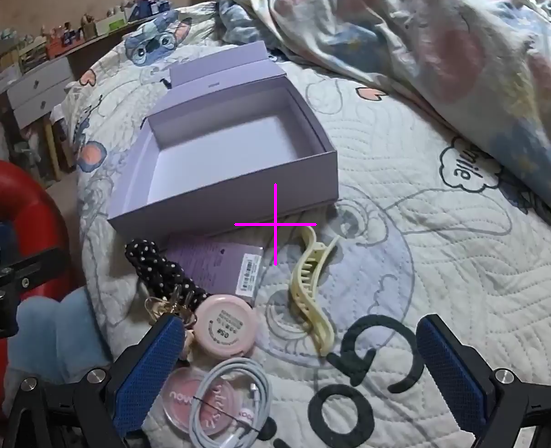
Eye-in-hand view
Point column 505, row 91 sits 23.4 centimeters from the camera.
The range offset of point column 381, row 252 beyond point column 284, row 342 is 4.4 centimeters.
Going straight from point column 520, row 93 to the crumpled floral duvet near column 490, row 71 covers 5.0 centimeters.
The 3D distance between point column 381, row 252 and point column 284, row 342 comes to 12.0 centimeters.
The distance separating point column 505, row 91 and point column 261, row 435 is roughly 43.6 centimeters.
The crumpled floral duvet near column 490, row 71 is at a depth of 24.4 centimeters.
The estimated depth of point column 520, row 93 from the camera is 21.8 centimeters.
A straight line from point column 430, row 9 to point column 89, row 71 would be 81.4 centimeters long.
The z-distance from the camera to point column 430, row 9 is 30.1 centimeters.
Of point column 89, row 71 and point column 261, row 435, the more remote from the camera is point column 89, row 71.
